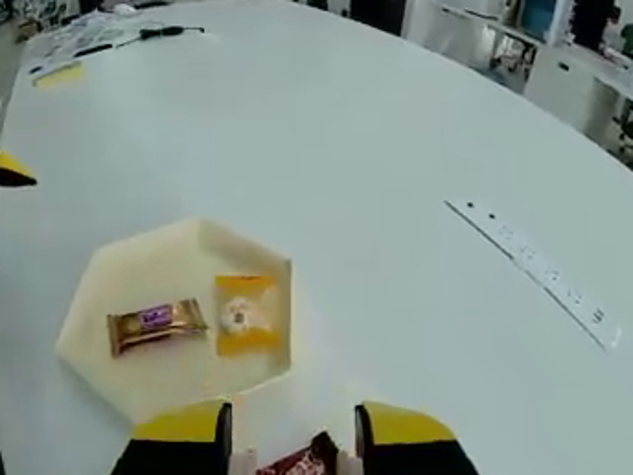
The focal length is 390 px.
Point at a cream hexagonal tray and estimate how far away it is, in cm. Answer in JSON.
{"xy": [166, 264], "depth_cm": 38.0}
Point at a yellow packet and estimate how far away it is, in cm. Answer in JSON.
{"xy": [249, 310], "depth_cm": 32.4}
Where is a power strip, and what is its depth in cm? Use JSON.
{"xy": [477, 214], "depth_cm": 48.1}
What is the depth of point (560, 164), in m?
0.623
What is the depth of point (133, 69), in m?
0.813
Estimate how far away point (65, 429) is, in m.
0.247
